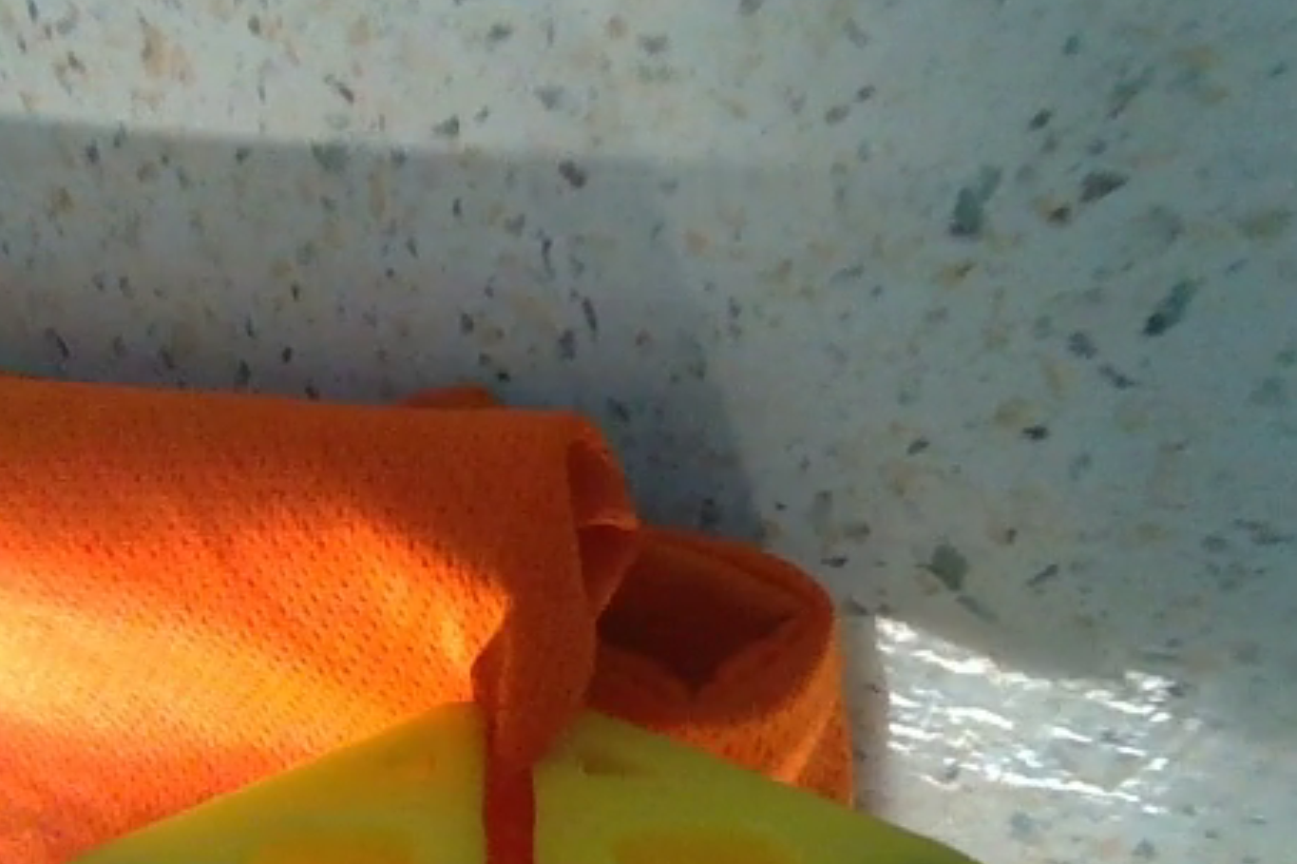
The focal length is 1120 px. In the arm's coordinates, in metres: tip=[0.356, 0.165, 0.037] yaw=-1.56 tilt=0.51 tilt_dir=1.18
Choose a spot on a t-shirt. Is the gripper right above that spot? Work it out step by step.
T-shirt: pixel (89, 594)
Spot straight below the gripper: (585, 669)
Error right in the image ≈ -0.044 m
Error up in the image ≈ 0.006 m
Image right, in the arm's axes = (cos(yaw), sin(yaw)) = (cos(-1.56), sin(-1.56)) = (0.011, -1.000)
Image up, in the arm's axes = (-sin(yaw), cos(yaw)) = (1.000, 0.011)
Move = error right × image right + error up × image up = -0.044 × (0.011, -1.000) + 0.006 × (1.000, 0.011) = (0.006, 0.044) m
Target = tip + move = (0.356, 0.165) + (0.006, 0.044) = (0.362, 0.209) m
Distance to move = √(0.006² + 0.044²) = 0.044 m
Lined up (within 0.02 m)? 0.044 ≥ 0.02, so no
